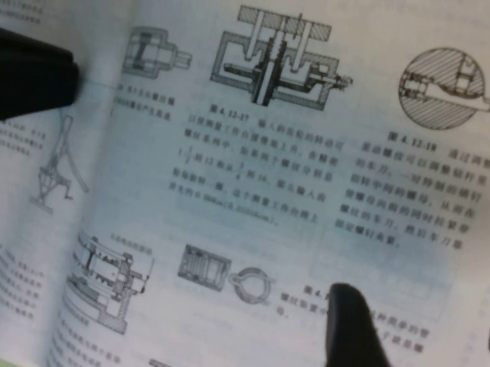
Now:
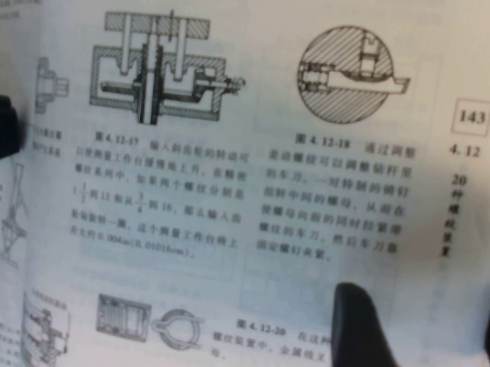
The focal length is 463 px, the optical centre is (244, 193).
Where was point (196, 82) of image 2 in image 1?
[309, 76]
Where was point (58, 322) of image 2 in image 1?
[140, 265]
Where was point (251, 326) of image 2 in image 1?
[316, 293]
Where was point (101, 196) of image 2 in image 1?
[205, 160]
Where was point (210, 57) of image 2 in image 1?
[325, 56]
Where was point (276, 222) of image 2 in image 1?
[356, 206]
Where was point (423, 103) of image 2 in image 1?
out of view
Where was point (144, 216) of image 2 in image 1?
[240, 183]
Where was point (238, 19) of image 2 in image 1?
[354, 29]
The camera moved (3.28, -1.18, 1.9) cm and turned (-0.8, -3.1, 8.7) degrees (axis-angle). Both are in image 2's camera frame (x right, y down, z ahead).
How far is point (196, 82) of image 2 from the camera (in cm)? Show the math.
Match in image 1: (309, 76)
Lens distortion: small
Corrected for the turn = (309, 76) rotated by (0.8, 3.1, -8.7) degrees = (316, 58)
Disparity in x = 316 - 196 = 120 px
Pixels from centre = 316 - 244 = 72 px
Depth = (focal length · move right - pixels from centre · move ahead) / disparity = (463 · 3.28 - 72 · 1.9) / 120 = (1518.64 - 136.8) / 120 = 1381.84 / 120 = 11.5 cm
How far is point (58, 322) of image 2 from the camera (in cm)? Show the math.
Match in image 1: (140, 265)
Lens distortion: small
Corrected for the turn = (140, 265) rotated by (0.8, 3.1, -8.7) degrees = (178, 271)
Disparity in x = 178 - 58 = 120 px
Pixels from centre = 178 - 244 = -66 px
Depth = (focal length · move right - pixels from centre · move ahead) / disparity = (463 · 3.28 - (-66) · 1.9) / 120 = (1518.64 - (-125.4)) / 120 = 1644.04 / 120 = 13.7 cm
